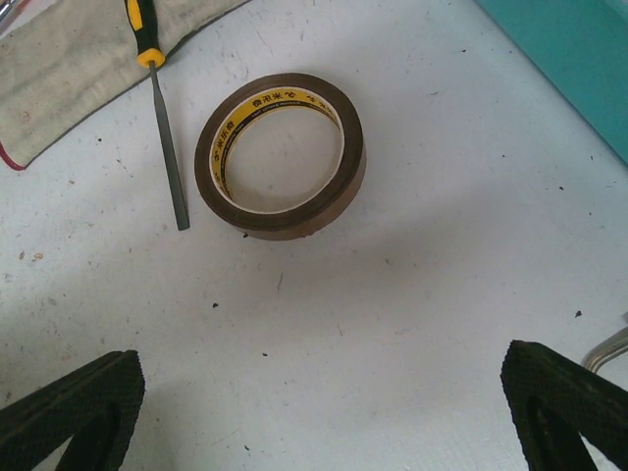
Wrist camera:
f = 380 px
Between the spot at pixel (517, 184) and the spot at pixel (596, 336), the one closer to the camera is the spot at pixel (596, 336).
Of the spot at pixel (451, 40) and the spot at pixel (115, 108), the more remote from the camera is the spot at pixel (115, 108).
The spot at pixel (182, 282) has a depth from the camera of 22.5 centimetres.
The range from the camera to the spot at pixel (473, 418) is 17.2 centimetres.
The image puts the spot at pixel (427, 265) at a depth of 19.6 centimetres.
